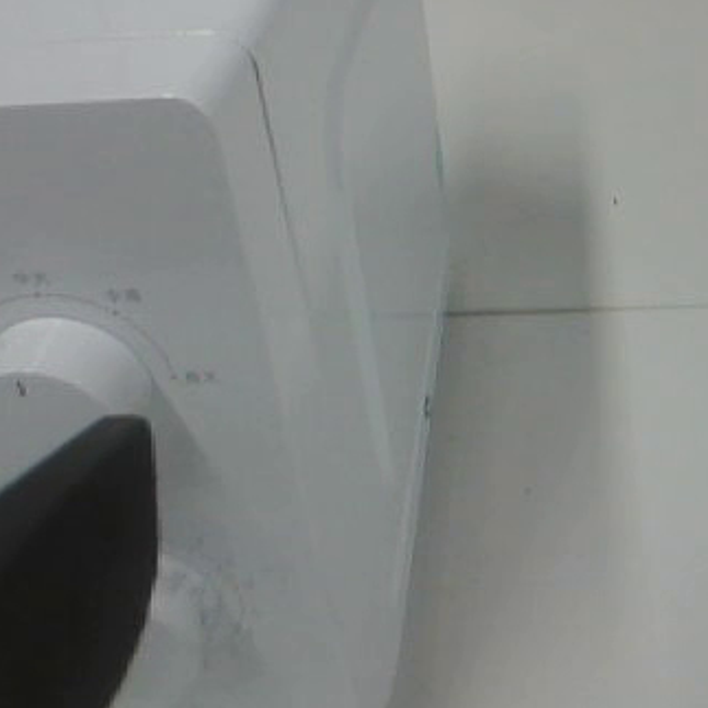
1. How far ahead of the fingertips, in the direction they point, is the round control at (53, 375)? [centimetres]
10.3 cm from the fingertips.
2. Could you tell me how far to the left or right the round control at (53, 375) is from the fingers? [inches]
3.5 in left to line up with the round control at (53, 375).
